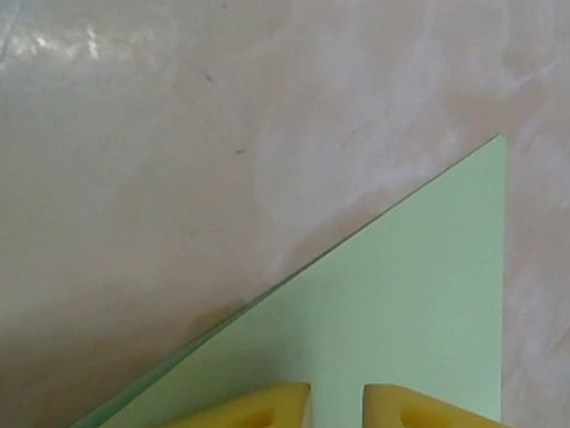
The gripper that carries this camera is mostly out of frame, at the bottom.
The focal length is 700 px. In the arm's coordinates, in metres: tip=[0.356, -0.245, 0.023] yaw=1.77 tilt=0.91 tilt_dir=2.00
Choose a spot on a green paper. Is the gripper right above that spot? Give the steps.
Green paper: pixel (400, 306)
Going straight down, the gripper lands at: (292, 395)
Error right in the image ≈ 0.025 m
Error up in the image ≈ 0.004 m
Image right, in the arm's axes = (cos(yaw), sin(yaw)) = (cos(1.77), sin(1.77)) = (-0.198, 0.980)
Image up, in the arm's axes = (-sin(yaw), cos(yaw)) = (-0.980, -0.198)
Move = error right * image right + error up * image up = 0.025 * (-0.198, 0.980) + 0.004 * (-0.980, -0.198) = (-0.009, 0.024) m
Target = tip + move = (0.356, -0.245) + (-0.009, 0.024) = (0.347, -0.221) m
Distance to move = sqrt((-0.009)^2 + 0.024^2) = 0.026 m
Lined up (within 0.02 m)? 0.026 >= 0.02, so no
